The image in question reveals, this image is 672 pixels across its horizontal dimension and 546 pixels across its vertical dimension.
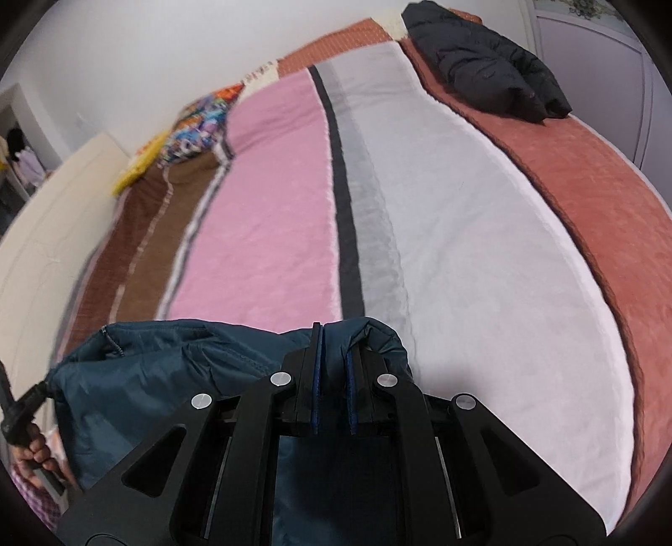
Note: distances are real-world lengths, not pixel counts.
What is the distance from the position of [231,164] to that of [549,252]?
2.791 feet

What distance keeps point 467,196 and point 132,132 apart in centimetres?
171.0

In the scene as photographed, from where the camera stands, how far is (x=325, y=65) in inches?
26.80

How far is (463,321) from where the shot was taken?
0.761 feet

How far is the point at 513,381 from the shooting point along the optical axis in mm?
177

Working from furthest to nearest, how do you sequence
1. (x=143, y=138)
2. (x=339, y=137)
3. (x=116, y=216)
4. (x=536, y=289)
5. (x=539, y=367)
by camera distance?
1. (x=143, y=138)
2. (x=116, y=216)
3. (x=339, y=137)
4. (x=536, y=289)
5. (x=539, y=367)

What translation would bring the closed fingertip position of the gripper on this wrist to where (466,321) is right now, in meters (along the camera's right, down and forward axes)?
(0.133, 0.017, 0.101)

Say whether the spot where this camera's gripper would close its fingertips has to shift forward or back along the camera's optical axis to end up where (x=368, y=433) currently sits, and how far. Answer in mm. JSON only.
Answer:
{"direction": "back", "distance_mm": 68}

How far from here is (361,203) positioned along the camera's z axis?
0.386 metres

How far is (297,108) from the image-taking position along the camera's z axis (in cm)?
71.9

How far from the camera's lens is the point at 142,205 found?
869 mm

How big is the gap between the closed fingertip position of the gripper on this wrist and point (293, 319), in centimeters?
18.6

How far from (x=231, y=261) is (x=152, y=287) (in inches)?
10.35

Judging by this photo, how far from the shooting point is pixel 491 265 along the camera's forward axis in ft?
0.825

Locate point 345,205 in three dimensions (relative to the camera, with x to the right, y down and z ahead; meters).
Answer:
(0.020, -0.099, 0.396)

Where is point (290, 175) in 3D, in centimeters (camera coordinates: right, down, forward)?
(-9.3, -20.0, 52.6)

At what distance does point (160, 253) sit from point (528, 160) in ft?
2.778

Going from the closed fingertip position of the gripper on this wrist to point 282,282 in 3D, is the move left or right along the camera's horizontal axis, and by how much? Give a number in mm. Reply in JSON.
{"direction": "left", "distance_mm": 71}

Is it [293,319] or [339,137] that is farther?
[339,137]

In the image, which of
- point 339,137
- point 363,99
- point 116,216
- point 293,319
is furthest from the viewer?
point 116,216

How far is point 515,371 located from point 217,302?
0.400 meters

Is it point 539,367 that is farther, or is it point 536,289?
point 536,289

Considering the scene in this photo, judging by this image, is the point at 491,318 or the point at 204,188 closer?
the point at 491,318

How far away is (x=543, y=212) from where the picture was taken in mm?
257

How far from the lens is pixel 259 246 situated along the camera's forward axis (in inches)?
16.25

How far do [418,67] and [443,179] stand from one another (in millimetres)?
596

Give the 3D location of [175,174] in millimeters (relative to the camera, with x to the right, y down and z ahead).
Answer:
(-637, -378, 848)
